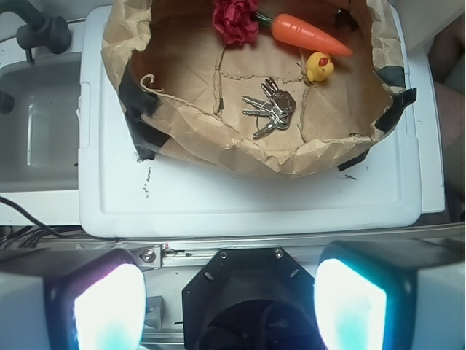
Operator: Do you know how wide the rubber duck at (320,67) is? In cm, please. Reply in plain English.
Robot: Side to side, the width of the rubber duck at (320,67) is about 3.1 cm.
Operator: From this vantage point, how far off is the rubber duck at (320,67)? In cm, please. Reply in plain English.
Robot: In this image, the depth of the rubber duck at (320,67) is roughly 25.9 cm.
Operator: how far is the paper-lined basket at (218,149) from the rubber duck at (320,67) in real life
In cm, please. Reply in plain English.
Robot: Measured in 3D, the distance from the rubber duck at (320,67) to the paper-lined basket at (218,149) is 17.8 cm.
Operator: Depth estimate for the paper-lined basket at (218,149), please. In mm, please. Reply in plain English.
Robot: The range from the camera to the paper-lined basket at (218,149) is 164 mm.
